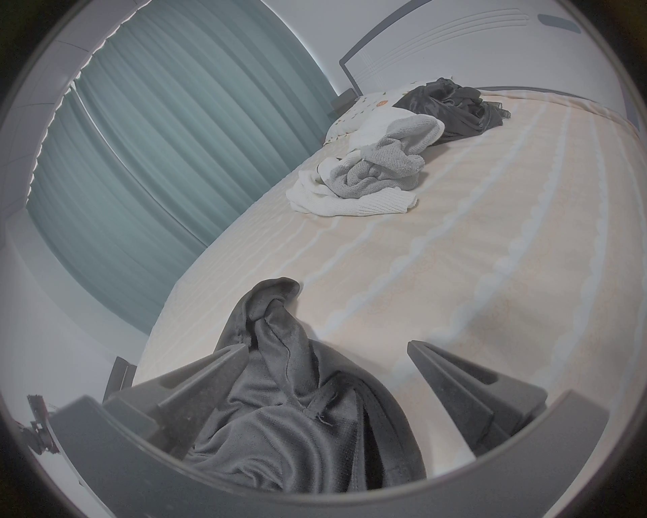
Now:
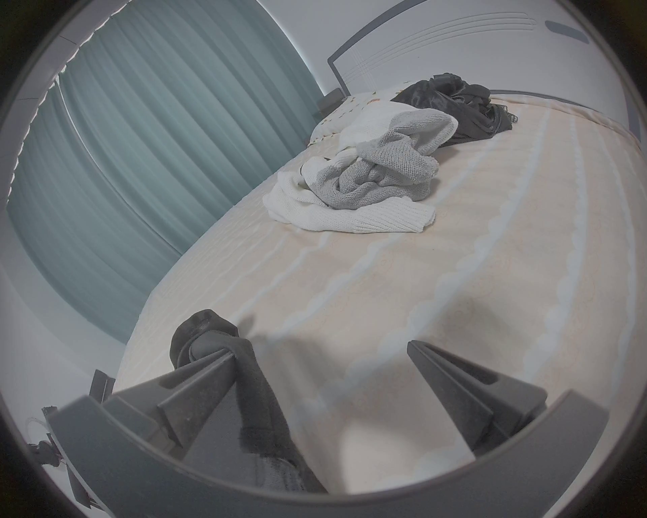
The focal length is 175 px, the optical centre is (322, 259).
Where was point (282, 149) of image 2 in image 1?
[299, 148]
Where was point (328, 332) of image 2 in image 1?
[336, 281]
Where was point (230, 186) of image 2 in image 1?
[251, 183]
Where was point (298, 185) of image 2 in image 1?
[315, 181]
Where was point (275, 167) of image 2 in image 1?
[293, 165]
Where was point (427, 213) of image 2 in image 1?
[410, 198]
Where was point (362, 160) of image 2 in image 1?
[364, 160]
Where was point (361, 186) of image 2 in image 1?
[363, 181]
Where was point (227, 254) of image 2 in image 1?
[254, 240]
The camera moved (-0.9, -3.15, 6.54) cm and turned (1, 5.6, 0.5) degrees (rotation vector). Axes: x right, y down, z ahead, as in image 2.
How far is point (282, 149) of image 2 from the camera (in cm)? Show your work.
In image 1: (299, 148)
Lens distortion: too large to triangulate
Depth ≈ 120.7 cm
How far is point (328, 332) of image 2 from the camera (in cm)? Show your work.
In image 1: (336, 281)
Lens distortion: small
Corrected for the turn = (336, 281) rotated by (-1, -5.6, -0.5) degrees = (319, 284)
Parallax in y = 284 − 332 = -48 px
Pixels from centre = 284 − 259 = 25 px
Depth = (focal length × move down − pixels from centre × move ahead) / parallax = (175 × (-3.15) − 25 × 6.54) / (-48) = (-551.25 − 163.5) / (-48) = -714.75 / (-48) = 14.9 cm
